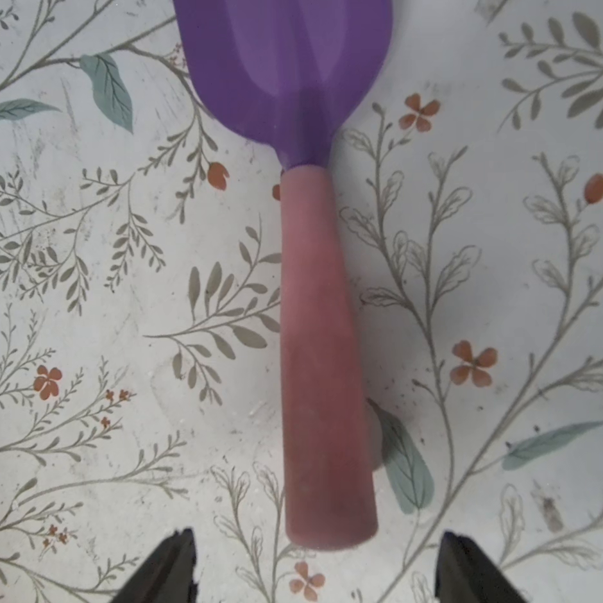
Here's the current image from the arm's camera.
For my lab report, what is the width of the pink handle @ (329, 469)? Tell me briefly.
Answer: The true width of the pink handle @ (329, 469) is 22 mm.
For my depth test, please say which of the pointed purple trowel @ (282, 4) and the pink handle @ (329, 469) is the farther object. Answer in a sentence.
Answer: Of the pointed purple trowel @ (282, 4) and the pink handle @ (329, 469), the more distant from the viewpoint is the pointed purple trowel.
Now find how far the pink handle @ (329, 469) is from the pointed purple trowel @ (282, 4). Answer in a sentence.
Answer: The pointed purple trowel @ (282, 4) and the pink handle @ (329, 469) sit about 137 mm from each other.
